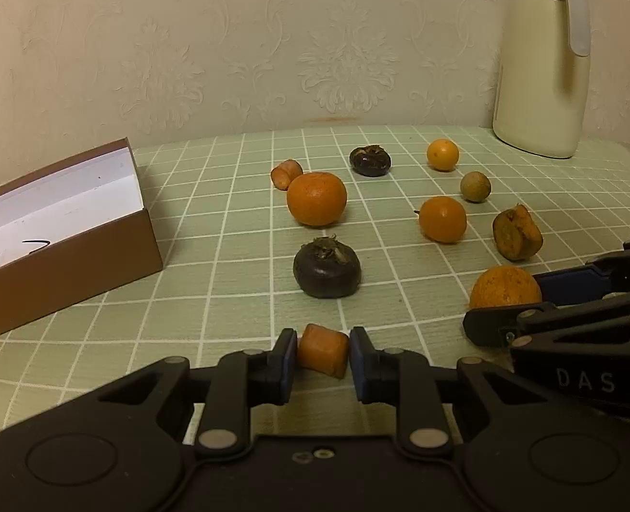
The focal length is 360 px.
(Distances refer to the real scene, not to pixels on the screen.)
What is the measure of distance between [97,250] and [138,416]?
0.548ft

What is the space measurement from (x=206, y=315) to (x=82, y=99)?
0.44m

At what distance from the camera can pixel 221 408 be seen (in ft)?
0.24

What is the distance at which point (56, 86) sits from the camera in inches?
15.27

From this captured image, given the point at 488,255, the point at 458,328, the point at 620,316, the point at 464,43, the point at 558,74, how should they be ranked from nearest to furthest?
the point at 620,316 → the point at 458,328 → the point at 488,255 → the point at 558,74 → the point at 464,43

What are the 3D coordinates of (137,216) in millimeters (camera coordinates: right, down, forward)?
(-108, -24, 200)

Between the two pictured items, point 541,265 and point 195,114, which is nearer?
point 541,265

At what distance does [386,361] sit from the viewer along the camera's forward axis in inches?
4.26

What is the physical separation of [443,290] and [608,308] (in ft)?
0.41

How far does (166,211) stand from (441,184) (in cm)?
25.4

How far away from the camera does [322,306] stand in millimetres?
198

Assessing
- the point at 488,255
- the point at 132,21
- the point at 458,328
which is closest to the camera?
the point at 458,328

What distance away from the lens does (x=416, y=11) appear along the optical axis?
0.40 metres

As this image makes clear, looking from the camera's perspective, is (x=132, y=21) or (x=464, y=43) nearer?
(x=132, y=21)

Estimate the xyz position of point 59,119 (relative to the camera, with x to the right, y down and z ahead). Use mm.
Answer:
(-395, -206, 419)

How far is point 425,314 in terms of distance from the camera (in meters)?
0.19

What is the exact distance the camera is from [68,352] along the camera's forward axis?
0.551 ft

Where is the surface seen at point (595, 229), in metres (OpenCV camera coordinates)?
(0.254, -0.024, 0.253)

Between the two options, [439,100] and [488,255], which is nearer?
[488,255]

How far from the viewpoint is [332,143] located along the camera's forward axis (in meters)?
0.41

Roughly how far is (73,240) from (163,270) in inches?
2.64

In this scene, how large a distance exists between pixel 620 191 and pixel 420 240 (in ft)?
1.04

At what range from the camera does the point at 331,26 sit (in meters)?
0.41
